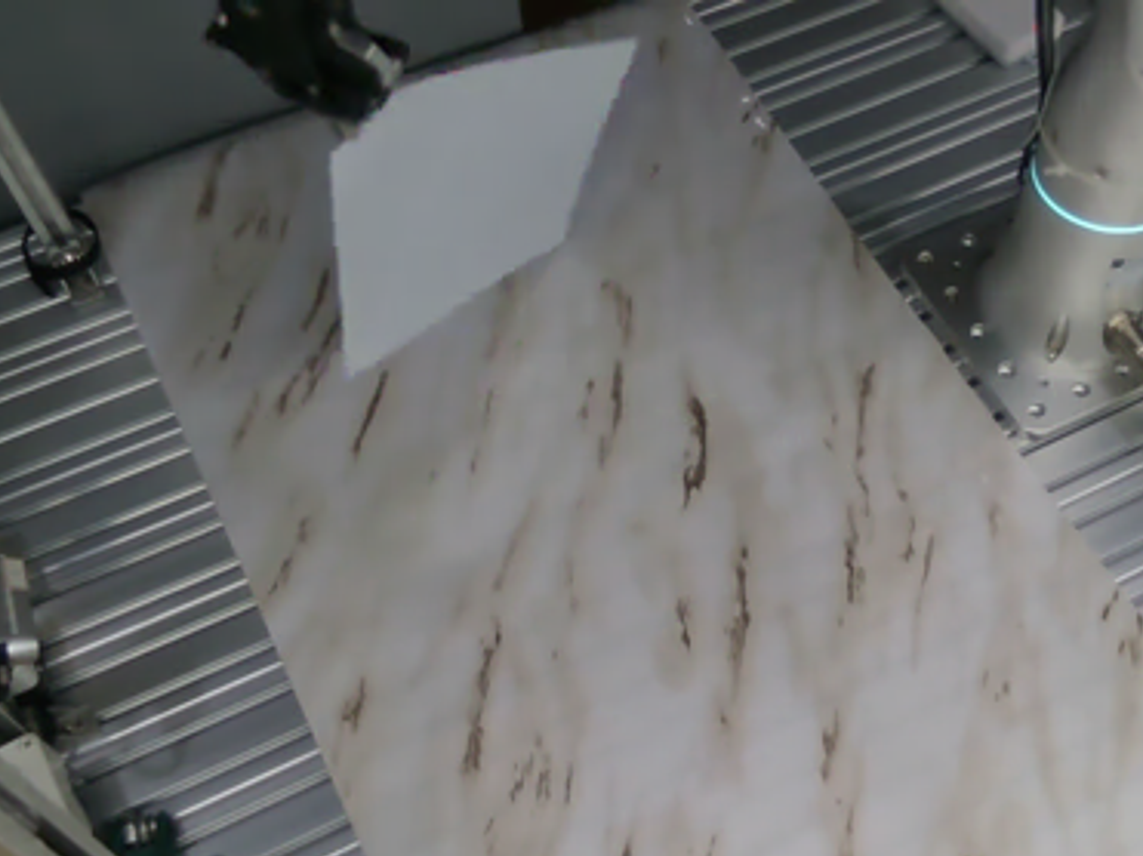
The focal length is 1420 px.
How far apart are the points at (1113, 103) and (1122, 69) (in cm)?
2.9
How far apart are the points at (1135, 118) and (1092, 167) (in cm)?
5.9
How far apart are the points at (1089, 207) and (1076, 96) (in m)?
0.092
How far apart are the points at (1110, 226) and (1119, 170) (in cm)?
5.8
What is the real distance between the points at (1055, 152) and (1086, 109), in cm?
5.6
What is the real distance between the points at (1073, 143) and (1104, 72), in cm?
6.9
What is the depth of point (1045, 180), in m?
1.088
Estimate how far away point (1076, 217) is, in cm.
108.6
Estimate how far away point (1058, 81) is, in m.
1.034
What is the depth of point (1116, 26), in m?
0.940
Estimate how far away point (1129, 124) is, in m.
0.995
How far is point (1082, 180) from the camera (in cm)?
105.4
